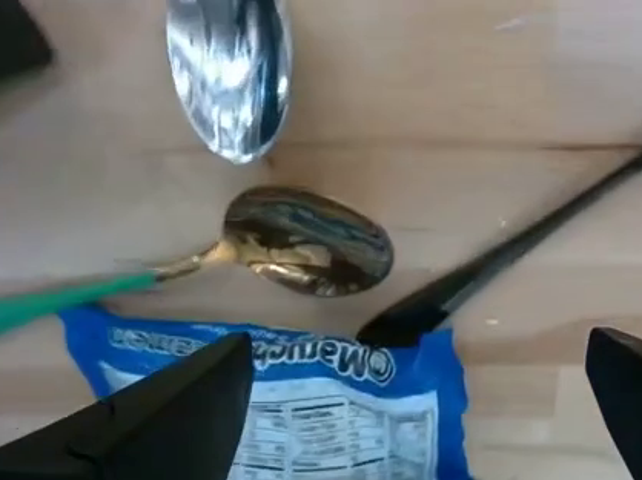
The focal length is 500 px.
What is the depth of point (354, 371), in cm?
16.8
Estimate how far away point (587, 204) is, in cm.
15.5
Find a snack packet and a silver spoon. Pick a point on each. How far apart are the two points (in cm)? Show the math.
Snack packet: pixel (347, 477), depth: about 17.6 cm
Silver spoon: pixel (228, 37), depth: about 12.2 cm
Offset across the image: about 13.3 cm
Depth offset = 17.6 - 12.2 = 5.4 cm
Straight-line distance = sqrt(offset across the image^2 + depth offset^2) = sqrt(13.3^2 + 5.4^2) = 14.4 cm
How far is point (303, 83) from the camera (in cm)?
14.4
